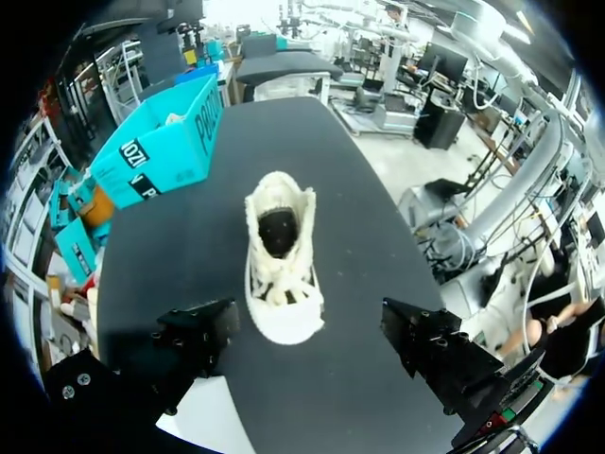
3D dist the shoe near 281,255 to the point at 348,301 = 12 centimetres
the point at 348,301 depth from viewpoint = 27 centimetres
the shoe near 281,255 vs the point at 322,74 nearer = the shoe near 281,255
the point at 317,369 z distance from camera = 22 centimetres
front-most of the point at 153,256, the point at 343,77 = the point at 153,256
